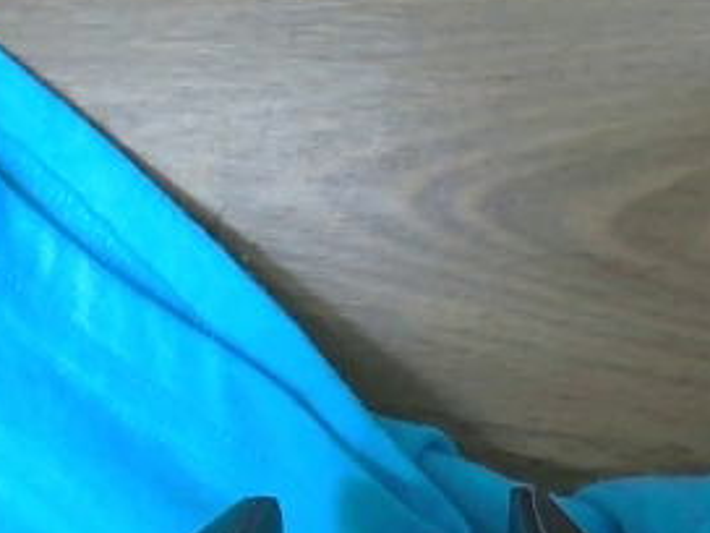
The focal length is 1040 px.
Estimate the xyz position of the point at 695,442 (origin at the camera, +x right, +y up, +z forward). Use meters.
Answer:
(0.056, -0.029, 0.163)

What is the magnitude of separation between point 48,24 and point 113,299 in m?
0.052

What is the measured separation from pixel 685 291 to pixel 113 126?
0.106 meters

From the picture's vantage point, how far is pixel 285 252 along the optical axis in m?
0.185

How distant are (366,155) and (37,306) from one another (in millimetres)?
66

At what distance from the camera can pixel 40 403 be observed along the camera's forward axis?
0.616 ft

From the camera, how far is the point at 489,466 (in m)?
0.175

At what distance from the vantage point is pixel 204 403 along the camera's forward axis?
18.1 centimetres

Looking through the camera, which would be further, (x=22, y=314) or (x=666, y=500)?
(x=22, y=314)

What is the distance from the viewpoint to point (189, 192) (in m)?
0.191

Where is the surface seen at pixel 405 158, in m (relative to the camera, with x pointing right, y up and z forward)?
(0.009, 0.018, 0.177)

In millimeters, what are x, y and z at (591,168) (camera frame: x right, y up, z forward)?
(38, 16, 167)

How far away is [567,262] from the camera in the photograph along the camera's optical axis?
6.66 inches

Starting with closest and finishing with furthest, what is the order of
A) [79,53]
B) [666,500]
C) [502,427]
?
[666,500], [502,427], [79,53]

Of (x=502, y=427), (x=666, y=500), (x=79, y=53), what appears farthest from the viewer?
(x=79, y=53)

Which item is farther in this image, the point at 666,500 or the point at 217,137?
the point at 217,137

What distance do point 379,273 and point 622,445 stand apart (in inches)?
1.99

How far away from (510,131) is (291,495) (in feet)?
0.230

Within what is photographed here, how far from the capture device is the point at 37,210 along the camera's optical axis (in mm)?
196

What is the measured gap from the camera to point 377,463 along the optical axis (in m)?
0.169

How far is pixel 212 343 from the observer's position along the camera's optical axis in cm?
18.2
